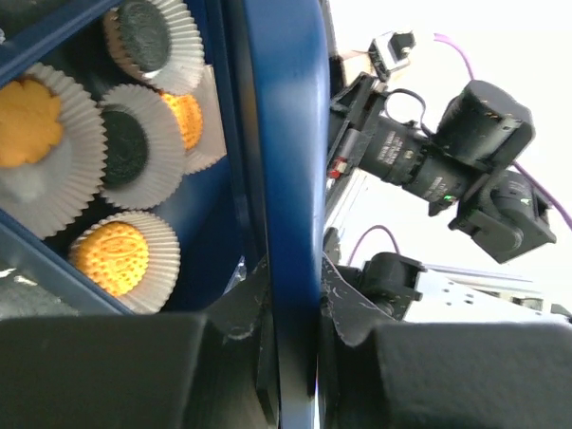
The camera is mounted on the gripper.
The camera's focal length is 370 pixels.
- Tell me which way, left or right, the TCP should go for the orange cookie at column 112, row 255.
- The orange cookie at column 112, row 255? left.
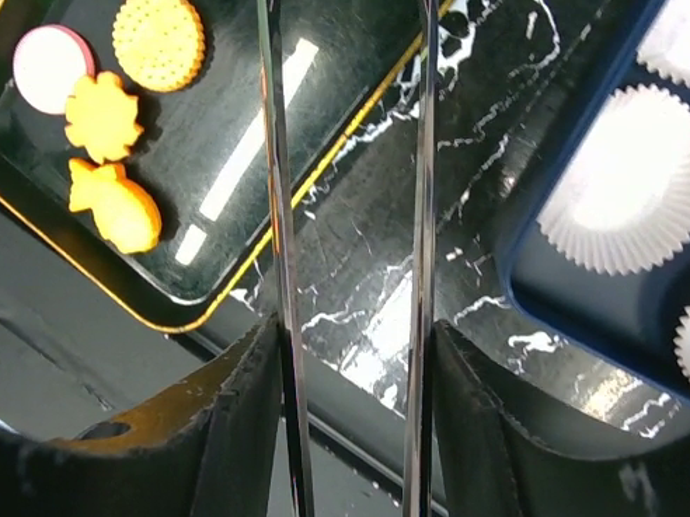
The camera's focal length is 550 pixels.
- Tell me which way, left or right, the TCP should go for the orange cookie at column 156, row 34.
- The orange cookie at column 156, row 34? left.
